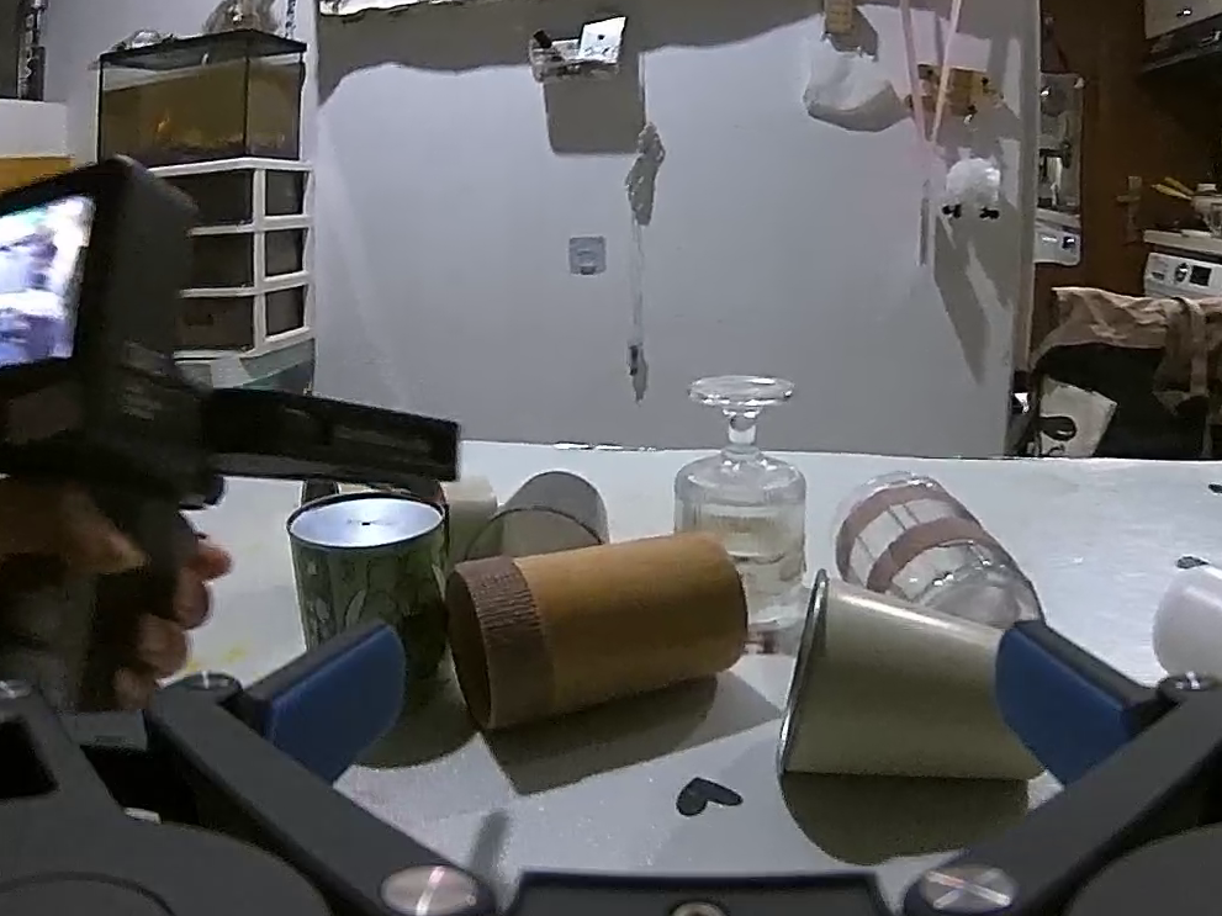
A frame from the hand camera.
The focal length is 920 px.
False or true: from the camera, it is false that the brown ribbed cup at (560,633) is left of the beige metal cup at (895,683)?
false
If this image had been mistakenly mirrored left-to-right, on which side of the beige metal cup at (895,683) would the brown ribbed cup at (560,633) appear, right or left?
right
